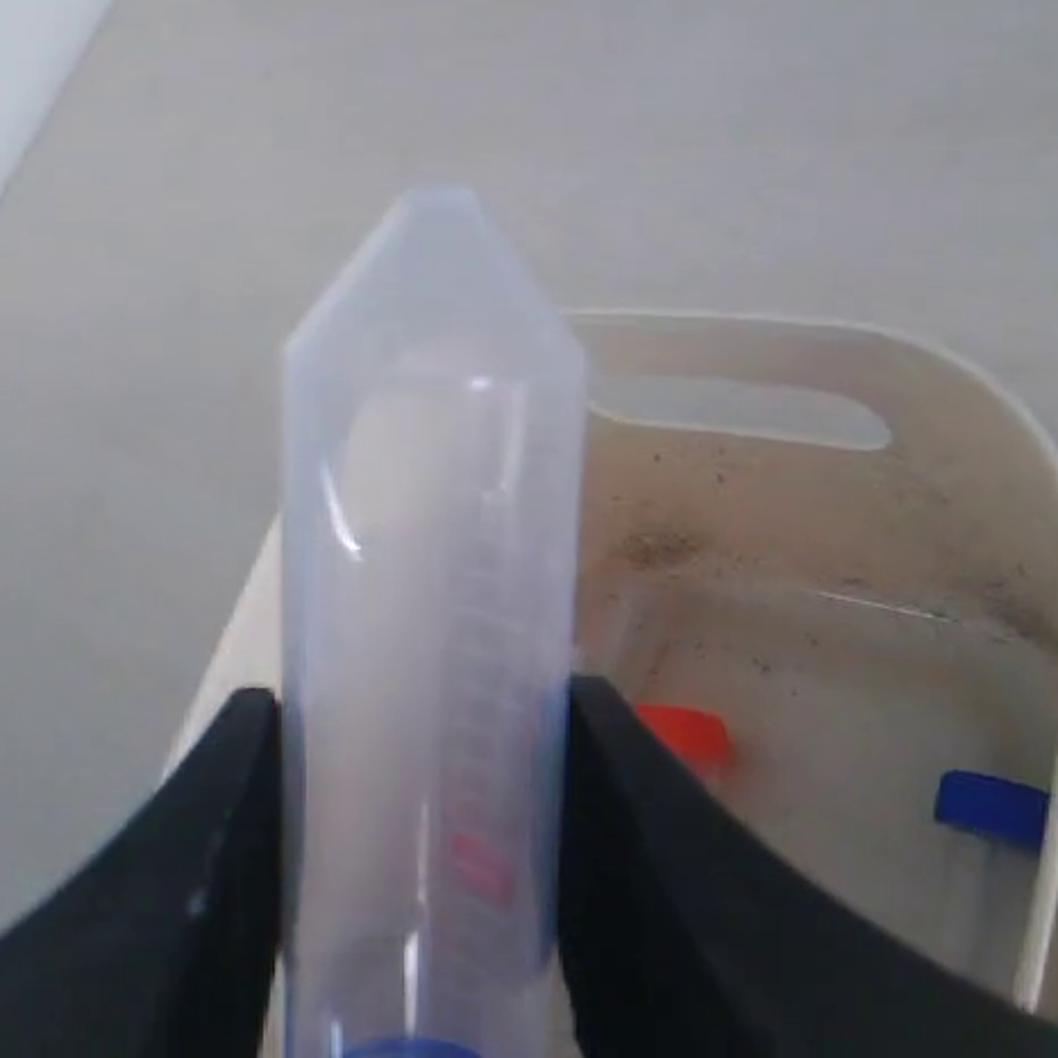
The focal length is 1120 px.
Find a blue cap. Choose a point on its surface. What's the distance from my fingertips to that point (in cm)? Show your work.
Where the fingertips would meet: pixel (409, 762), depth: about 12.0 cm
Blue cap: pixel (991, 807), depth: about 28.1 cm
Ahead = object depth - fingertip depth = 28.1 - 12.0 = 16.1 cm
Right of the fingertips: about 14.4 cm
Down from the fingertips: about 5.3 cm
Distance = sqrt(ahead^2 + right^2 + down^2) = sqrt(16.1^2 + 14.4^2 + 5.3^2) = 22.2 cm
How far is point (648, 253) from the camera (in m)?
0.44
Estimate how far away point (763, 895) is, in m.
0.08
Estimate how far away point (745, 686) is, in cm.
33.7
